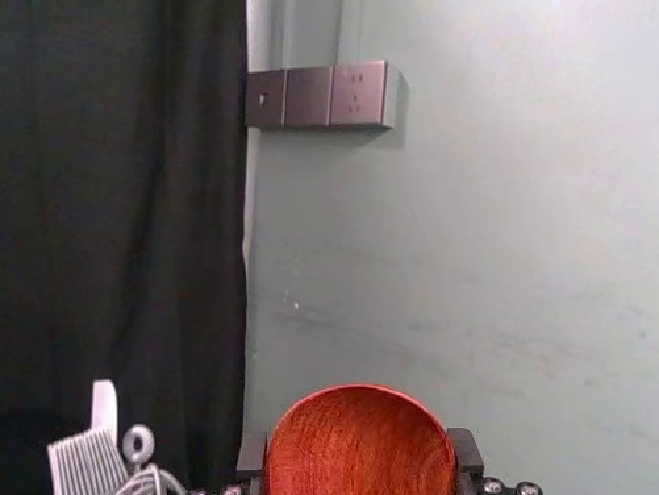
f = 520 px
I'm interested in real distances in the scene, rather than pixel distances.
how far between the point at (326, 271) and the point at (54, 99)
Close to 46.7 cm.
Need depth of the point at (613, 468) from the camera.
Approximately 61.0 cm.
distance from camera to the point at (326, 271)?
About 83.4 cm from the camera.
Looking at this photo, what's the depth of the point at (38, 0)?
Approximately 68.5 cm.
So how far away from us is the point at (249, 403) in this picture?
Somewhere near 95.0 cm.
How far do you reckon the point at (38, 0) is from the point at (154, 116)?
Somewhere around 20.9 cm.
